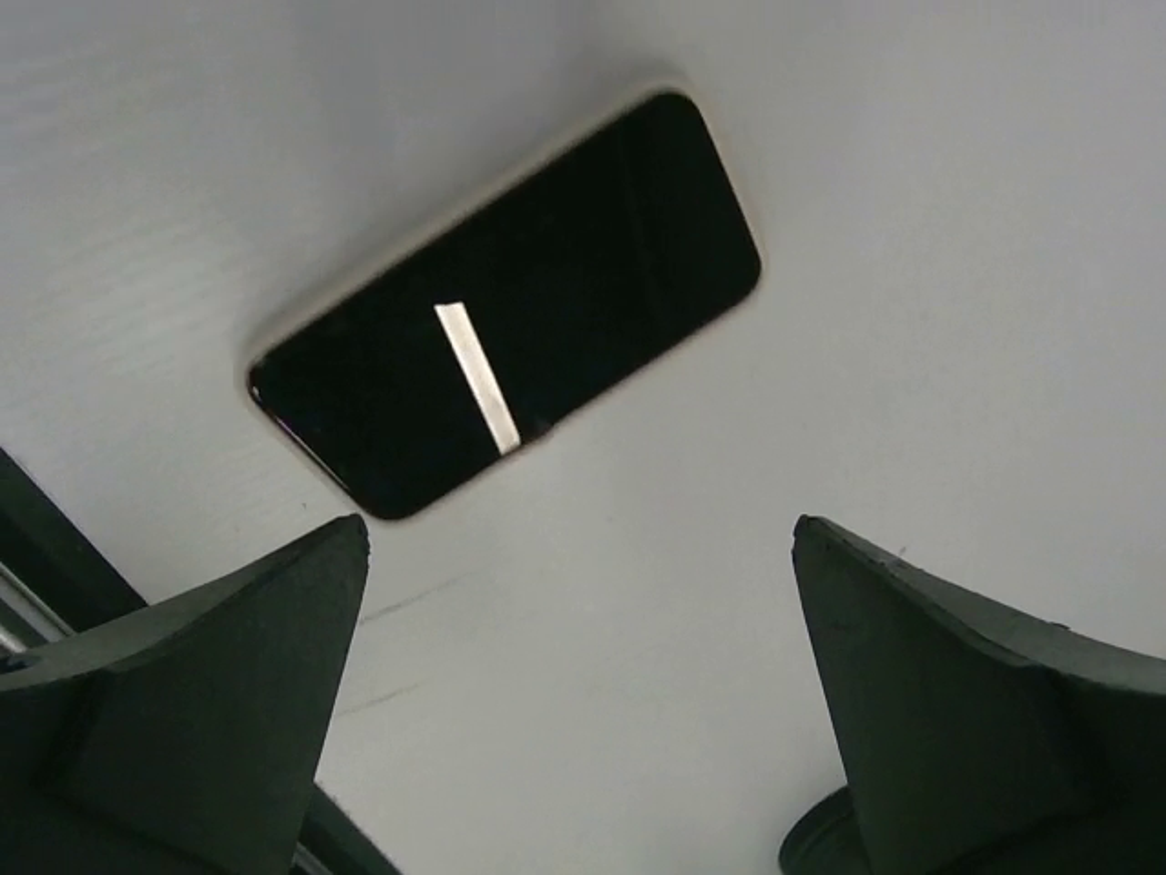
Q1. Sanity check: how long is the phone really in cm?
A1. 14.7

Q2. Say the depth of the phone. In cm, please.
A2. 20.6

Q3. Looking at the phone, how wide is it in cm?
A3. 6.7

